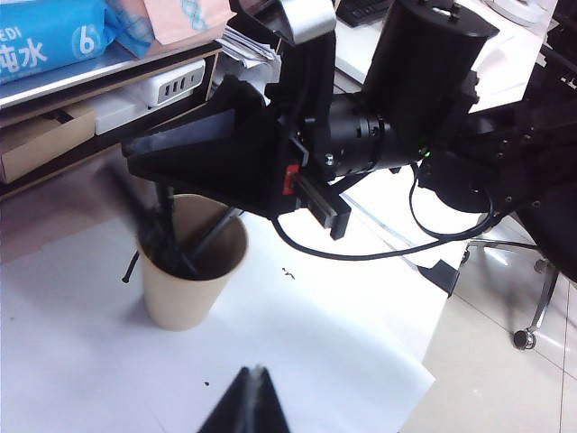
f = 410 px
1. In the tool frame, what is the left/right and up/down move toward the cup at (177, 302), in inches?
Go 3.0 inches left and 4.4 inches down.
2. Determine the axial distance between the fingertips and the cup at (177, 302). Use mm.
158 millimeters more.
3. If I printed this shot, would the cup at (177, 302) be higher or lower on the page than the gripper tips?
In the shot, the cup at (177, 302) appears higher than the gripper tips.
